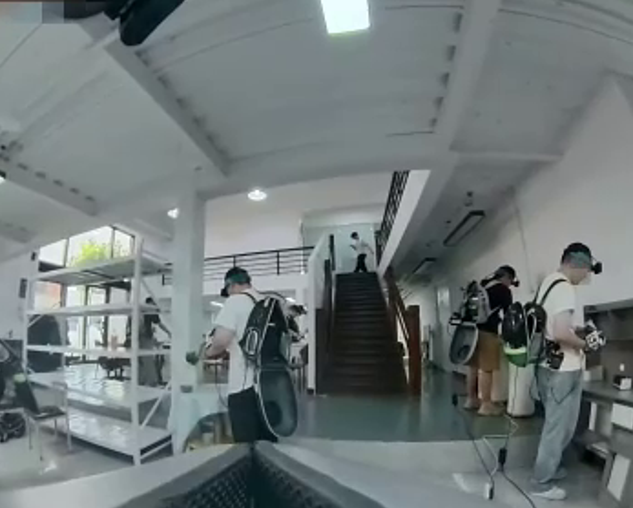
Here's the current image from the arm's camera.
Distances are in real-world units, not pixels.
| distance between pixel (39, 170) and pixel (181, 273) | 2153 mm. |
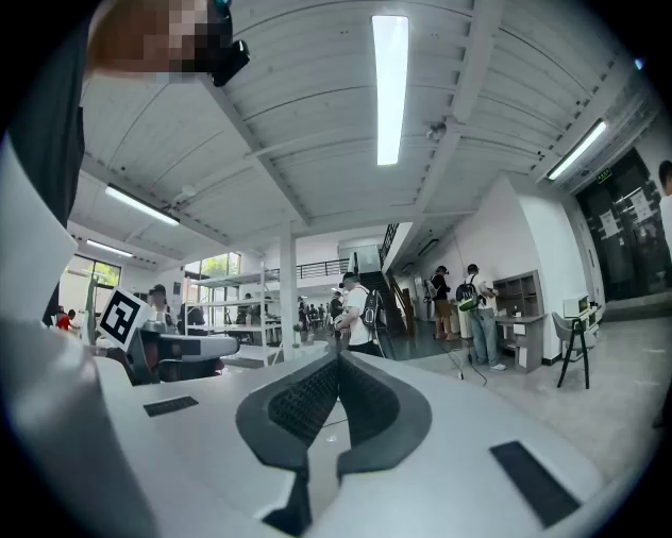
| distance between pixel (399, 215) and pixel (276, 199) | 2169 mm. |
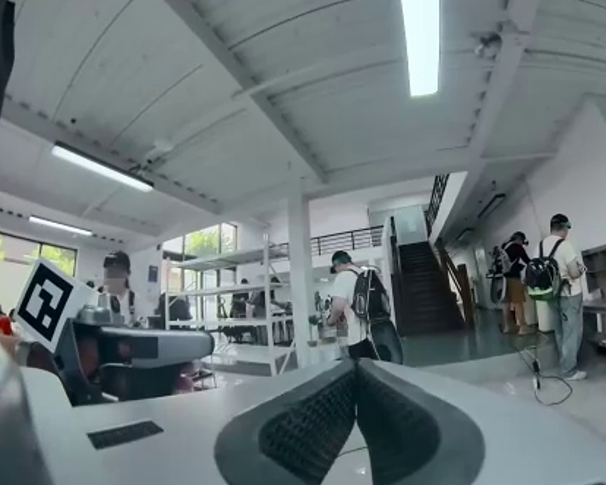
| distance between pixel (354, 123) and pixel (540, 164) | 3036 mm. |
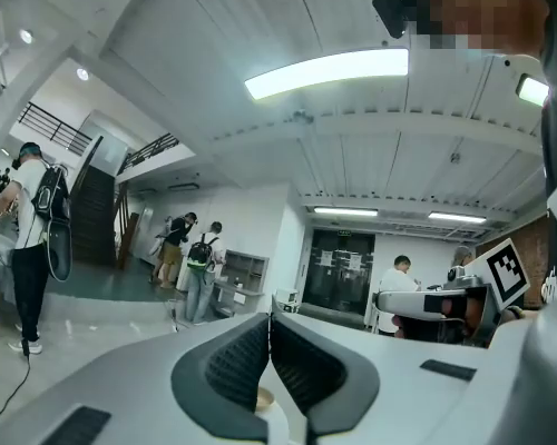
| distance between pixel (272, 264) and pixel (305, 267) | 2845 mm. |
